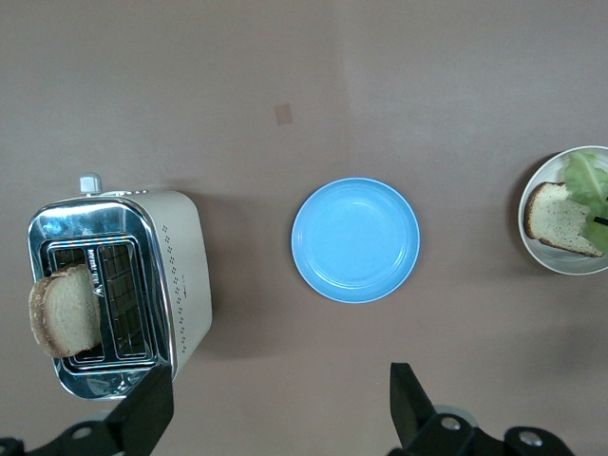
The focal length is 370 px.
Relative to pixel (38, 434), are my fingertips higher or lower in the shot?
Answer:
higher
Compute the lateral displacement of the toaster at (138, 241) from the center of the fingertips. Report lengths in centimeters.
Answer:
left by 18.2 cm
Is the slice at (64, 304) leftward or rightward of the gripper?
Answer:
left
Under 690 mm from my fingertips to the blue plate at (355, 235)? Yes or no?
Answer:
yes
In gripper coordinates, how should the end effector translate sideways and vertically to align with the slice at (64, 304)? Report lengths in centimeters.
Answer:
left by 25.9 cm, down by 3.9 cm
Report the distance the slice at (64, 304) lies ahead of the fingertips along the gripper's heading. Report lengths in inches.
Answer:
9.3 in
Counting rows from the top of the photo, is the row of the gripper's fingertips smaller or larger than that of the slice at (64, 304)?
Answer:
larger
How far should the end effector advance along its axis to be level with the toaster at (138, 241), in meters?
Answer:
0.255 m
